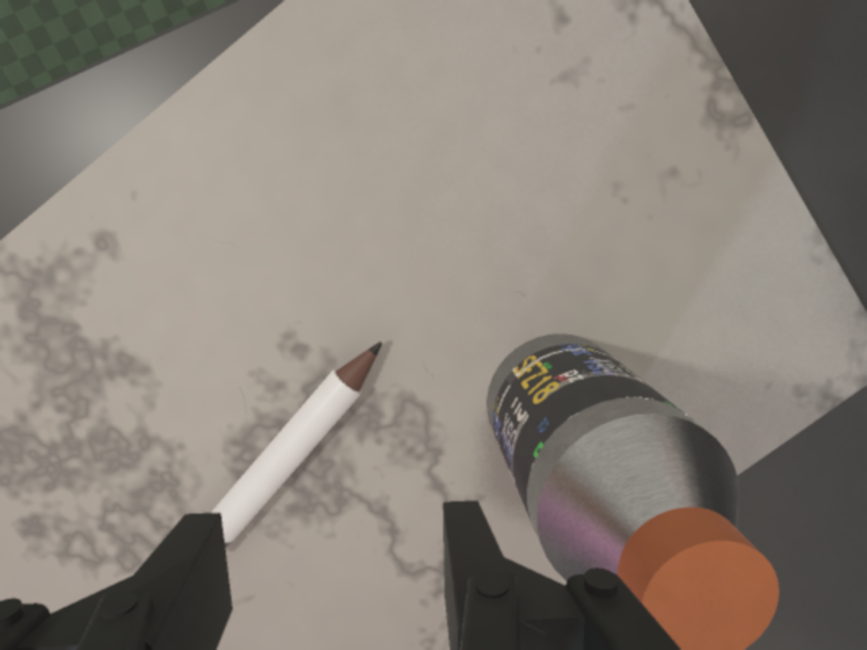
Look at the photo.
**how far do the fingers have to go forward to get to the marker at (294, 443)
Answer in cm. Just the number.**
11.0

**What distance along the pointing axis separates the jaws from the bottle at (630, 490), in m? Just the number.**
0.028

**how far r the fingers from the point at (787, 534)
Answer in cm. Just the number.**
24.2

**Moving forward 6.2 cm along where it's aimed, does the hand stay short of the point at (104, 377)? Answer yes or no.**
Yes.

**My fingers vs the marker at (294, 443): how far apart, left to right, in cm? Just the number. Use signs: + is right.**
-2.8

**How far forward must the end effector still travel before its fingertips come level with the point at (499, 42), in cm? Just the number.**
12.6

